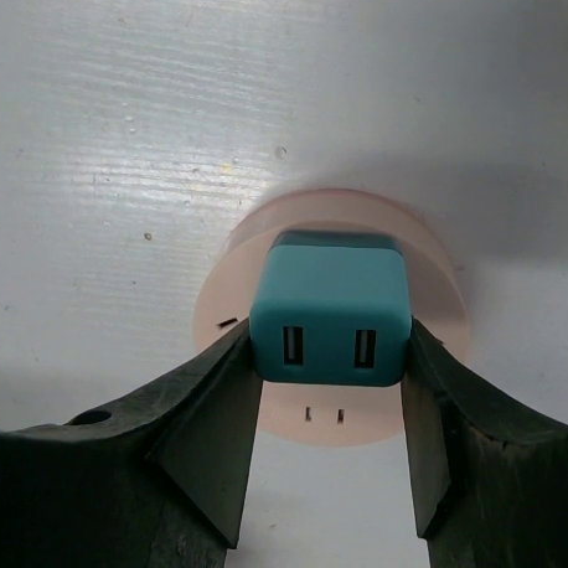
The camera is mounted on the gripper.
the plug width, estimated: 39 mm.
the plug distance to camera: 122 mm.
true distance the round pink socket at pixel (318, 416) to the plug at pixel (331, 301): 84 mm.
measured depth of the round pink socket: 190 mm.
